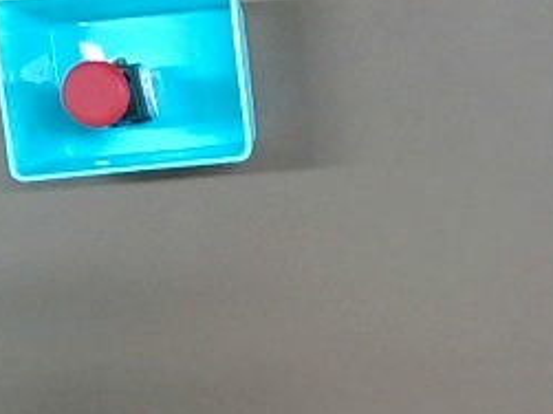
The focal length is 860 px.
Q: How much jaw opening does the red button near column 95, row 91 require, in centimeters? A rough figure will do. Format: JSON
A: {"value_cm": 4}
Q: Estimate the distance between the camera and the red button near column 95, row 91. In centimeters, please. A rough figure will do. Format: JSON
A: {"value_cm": 49}
